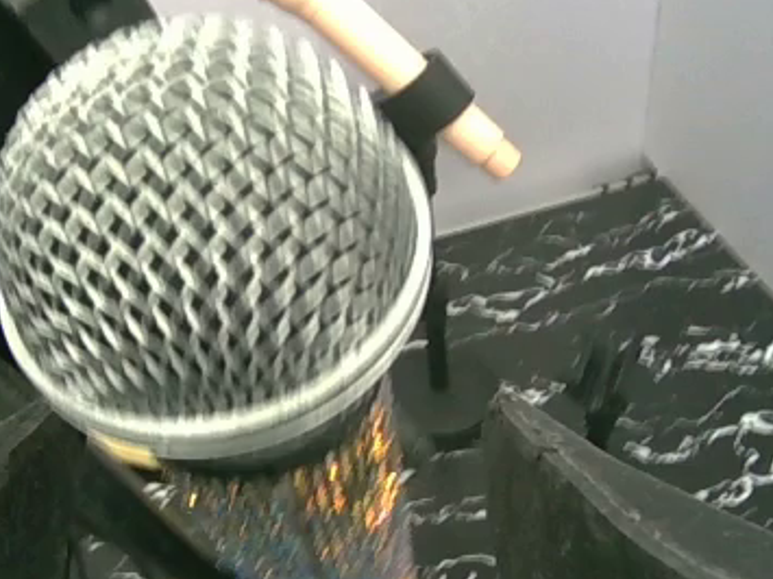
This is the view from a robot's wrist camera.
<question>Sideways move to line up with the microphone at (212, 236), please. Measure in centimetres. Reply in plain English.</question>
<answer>Roughly 0.6cm to the left.</answer>
